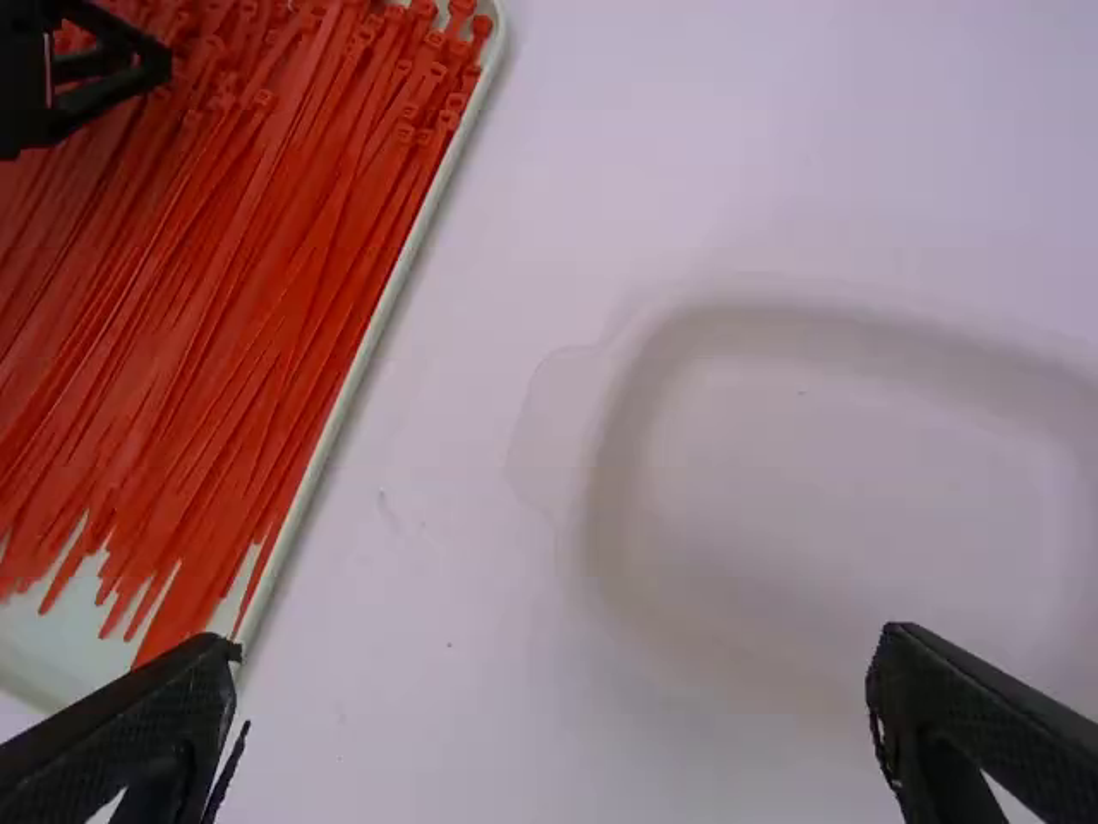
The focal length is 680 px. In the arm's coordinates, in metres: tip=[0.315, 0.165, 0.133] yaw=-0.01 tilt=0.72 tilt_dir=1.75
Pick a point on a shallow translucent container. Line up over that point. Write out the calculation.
Shallow translucent container: at (824, 498)
Going straight down, the gripper lands at: (631, 622)
Error right in the image: about 0.074 m
Error up in the image: about 0.044 m
Image right, in the arm's axes = (cos(yaw), sin(yaw)) = (cos(-0.01), sin(-0.01)) = (1.000, -0.010)
Image up, in the arm's axes = (-sin(yaw), cos(yaw)) = (0.010, 1.000)
Move = error right * image right + error up * image up = 0.074 * (1.000, -0.010) + 0.044 * (0.010, 1.000) = (0.074, 0.043) m
New position = tip + move = (0.315, 0.165) + (0.074, 0.043) = (0.389, 0.208) m
Length of the move = sqrt(0.074^2 + 0.043^2) = 0.086 m
Lined up already (within 0.02 m)? 0.086 >= 0.02, so no
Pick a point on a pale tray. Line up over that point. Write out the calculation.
Pale tray: at (306, 481)
Going straight down, the gripper lands at: (631, 622)
Error right in the image: about -0.133 m
Error up in the image: about 0.057 m
Image right, in the arm's axes = (cos(yaw), sin(yaw)) = (cos(-0.01), sin(-0.01)) = (1.000, -0.010)
Image up, in the arm's axes = (-sin(yaw), cos(yaw)) = (0.010, 1.000)
Move = error right * image right + error up * image up = -0.133 * (1.000, -0.010) + 0.057 * (0.010, 1.000) = (-0.132, 0.058) m
New position = tip + move = (0.315, 0.165) + (-0.132, 0.058) = (0.183, 0.223) m
Length of the move = sqrt((-0.132)^2 + 0.058^2) = 0.144 m
Lined up already (within 0.02 m)? 0.144 >= 0.02, so no
